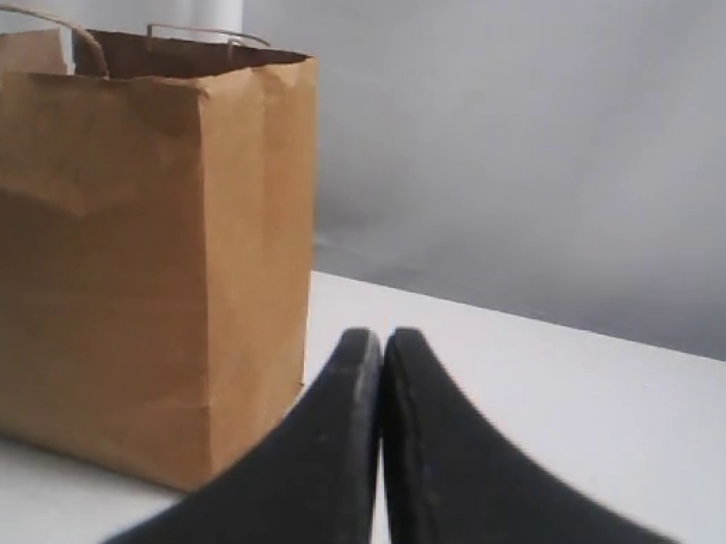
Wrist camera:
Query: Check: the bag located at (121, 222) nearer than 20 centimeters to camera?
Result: No
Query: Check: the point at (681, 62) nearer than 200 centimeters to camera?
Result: Yes
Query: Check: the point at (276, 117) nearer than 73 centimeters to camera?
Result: Yes
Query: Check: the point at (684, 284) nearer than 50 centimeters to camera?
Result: No
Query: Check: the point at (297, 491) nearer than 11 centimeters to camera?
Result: Yes
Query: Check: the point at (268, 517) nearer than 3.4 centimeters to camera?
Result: No
